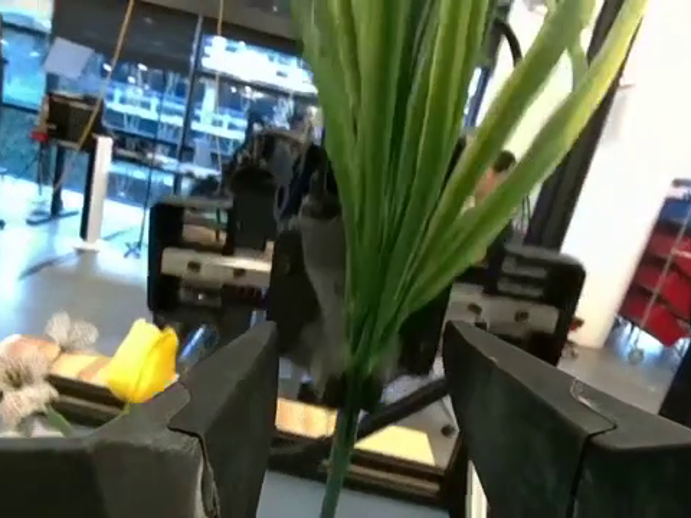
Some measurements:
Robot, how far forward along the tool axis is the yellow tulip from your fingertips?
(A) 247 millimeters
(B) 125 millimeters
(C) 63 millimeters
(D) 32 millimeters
B
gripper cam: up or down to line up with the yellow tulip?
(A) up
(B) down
B
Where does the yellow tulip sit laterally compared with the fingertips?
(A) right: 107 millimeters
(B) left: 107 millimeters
B
